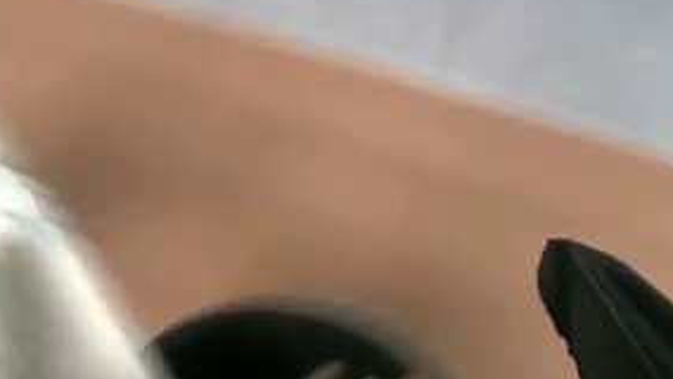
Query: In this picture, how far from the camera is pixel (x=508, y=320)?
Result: About 616 millimetres.
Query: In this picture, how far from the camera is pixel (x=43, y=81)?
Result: About 851 millimetres.
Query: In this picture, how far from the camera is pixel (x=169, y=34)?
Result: About 891 millimetres.
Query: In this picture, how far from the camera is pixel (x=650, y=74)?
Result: About 687 millimetres.
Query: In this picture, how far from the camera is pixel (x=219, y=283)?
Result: About 635 millimetres.
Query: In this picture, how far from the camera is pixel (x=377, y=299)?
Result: About 628 millimetres.
